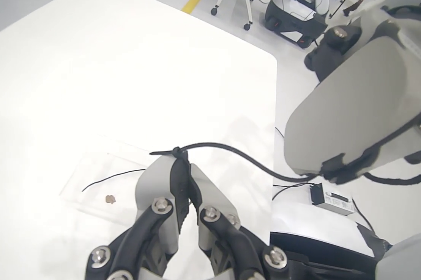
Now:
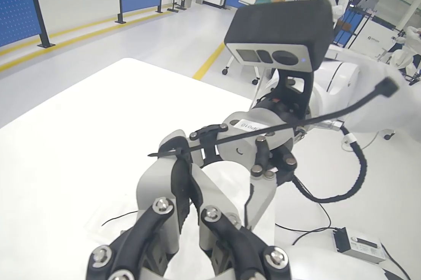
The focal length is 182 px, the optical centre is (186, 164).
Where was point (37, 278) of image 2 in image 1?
[10, 254]
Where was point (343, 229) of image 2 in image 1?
[320, 184]
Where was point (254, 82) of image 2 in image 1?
[246, 27]
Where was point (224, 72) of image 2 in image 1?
[213, 12]
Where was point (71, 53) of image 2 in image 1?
out of view
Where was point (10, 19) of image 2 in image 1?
out of view
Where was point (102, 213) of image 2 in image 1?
[81, 177]
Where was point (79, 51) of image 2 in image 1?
out of view
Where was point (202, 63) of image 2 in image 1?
[188, 0]
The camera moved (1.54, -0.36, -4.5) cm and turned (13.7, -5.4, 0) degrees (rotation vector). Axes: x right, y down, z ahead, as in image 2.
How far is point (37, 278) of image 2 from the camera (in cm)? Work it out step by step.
Match in image 1: (10, 254)
Lens distortion: too large to triangulate
Depth ≈ 22.3 cm
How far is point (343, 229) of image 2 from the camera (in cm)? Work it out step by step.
Match in image 1: (320, 184)
Lens distortion: too large to triangulate
Depth ≈ 98.4 cm
